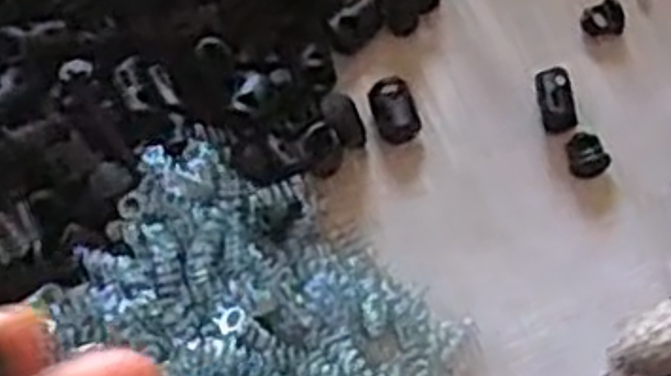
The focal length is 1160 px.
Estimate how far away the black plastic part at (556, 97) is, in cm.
38.1
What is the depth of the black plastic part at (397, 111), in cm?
37.8
